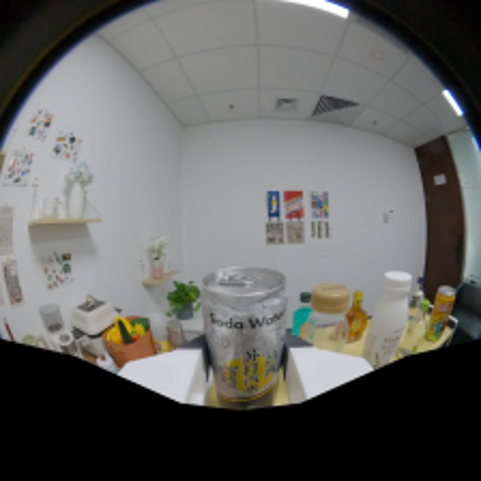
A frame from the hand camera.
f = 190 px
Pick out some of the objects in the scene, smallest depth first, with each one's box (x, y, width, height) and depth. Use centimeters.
1. clear jar with tan lid: [307, 283, 43, 69]; 14.5 cm
2. amber glass bottle: [346, 292, 21, 52]; 25.3 cm
3. teal bottle: [292, 292, 19, 45]; 26.9 cm
4. brown basket: [103, 329, 54, 38]; 48.0 cm
5. clear glass cup: [167, 320, 20, 28]; 59.0 cm
6. green potted plant: [165, 281, 35, 39]; 129.0 cm
7. white vase: [152, 260, 11, 19]; 130.1 cm

